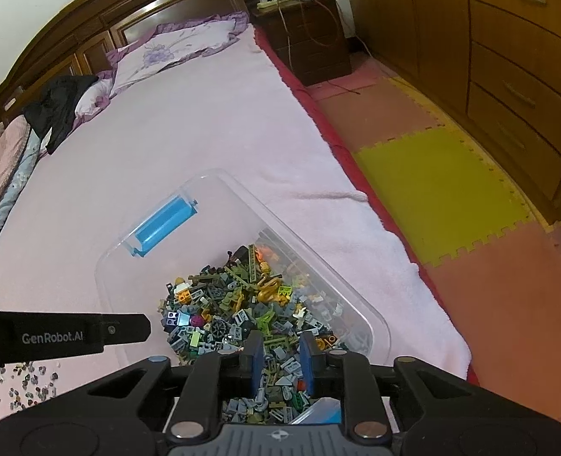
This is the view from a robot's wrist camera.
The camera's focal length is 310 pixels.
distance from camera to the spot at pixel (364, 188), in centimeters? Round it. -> Looks like 51 centimeters.
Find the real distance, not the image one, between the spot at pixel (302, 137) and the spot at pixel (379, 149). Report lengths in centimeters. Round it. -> Estimated: 75 centimeters.
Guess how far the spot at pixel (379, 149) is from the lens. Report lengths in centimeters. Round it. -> 125 centimeters from the camera.
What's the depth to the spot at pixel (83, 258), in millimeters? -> It's 573 millimeters away.
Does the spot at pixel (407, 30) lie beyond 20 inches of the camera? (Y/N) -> Y
